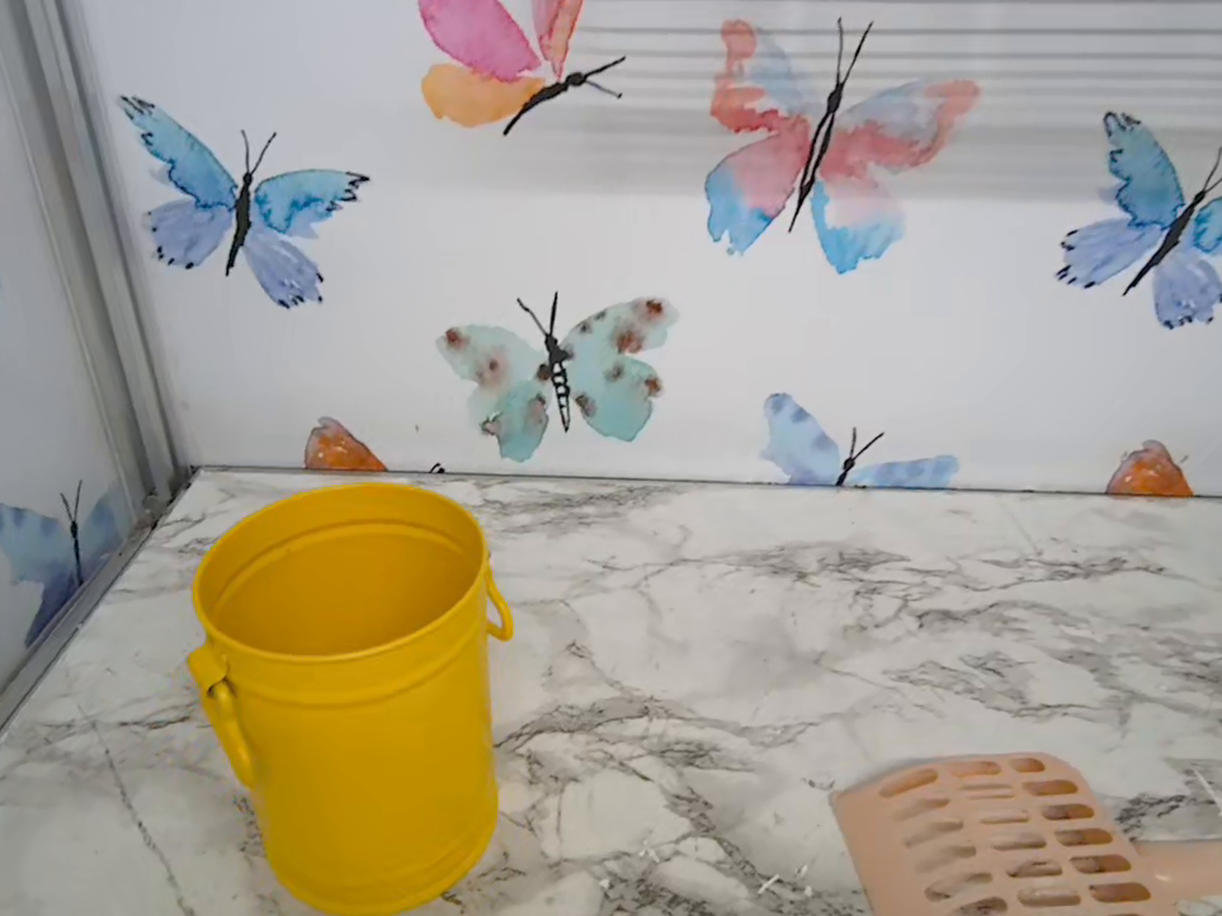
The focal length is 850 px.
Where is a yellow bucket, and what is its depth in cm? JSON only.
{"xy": [350, 697], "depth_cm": 25.4}
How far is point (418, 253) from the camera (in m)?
0.52
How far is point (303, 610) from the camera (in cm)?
32.5
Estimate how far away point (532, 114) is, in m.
0.48
